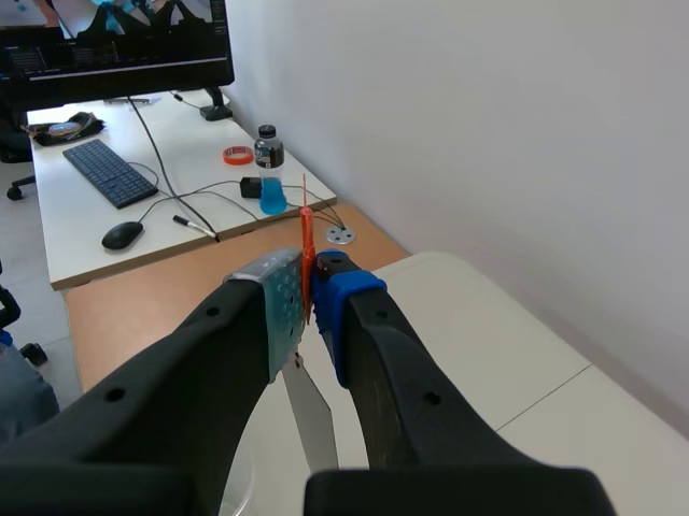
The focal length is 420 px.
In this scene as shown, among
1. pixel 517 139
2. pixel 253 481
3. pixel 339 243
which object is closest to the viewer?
pixel 253 481

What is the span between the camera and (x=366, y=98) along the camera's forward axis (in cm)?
94.0

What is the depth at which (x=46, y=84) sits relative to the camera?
1103 millimetres

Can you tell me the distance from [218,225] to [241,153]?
0.368m

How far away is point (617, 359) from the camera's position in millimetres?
623

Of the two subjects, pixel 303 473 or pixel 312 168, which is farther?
pixel 312 168

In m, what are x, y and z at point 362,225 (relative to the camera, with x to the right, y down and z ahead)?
(0.028, -0.077, 1.068)

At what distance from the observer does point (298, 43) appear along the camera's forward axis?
111.4cm

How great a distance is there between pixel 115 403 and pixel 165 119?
1646 mm

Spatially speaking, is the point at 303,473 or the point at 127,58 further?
the point at 127,58

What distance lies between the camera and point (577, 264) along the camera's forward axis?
0.629 metres

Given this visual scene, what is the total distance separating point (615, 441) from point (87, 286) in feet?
3.096

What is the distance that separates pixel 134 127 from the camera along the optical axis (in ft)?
4.695

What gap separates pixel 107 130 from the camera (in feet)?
4.615

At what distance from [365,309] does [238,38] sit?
1603mm

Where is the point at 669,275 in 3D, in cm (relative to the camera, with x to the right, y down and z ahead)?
(40.1, 2.5, 52.4)

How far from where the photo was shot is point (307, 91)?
3.797ft
